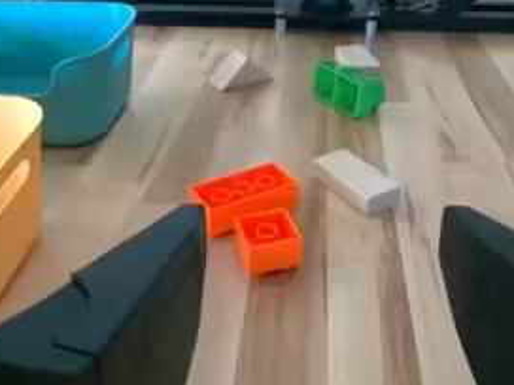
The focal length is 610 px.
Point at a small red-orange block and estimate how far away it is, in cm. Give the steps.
Position in the image: (267, 234)
Endpoints: (237, 247), (302, 235)
Size in the image = √((302 − 237)² + (247 − 235)²) = 66 px
Actual size ≈ 3.8 cm
Depth = focal length × actual size / size in the image = 610 × 3.8 / 66 = 35.1 cm
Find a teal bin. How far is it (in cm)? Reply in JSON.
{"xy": [40, 50], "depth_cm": 58.5}
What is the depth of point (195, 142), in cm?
49.1
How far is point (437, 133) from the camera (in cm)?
50.4
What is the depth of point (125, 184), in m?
0.437
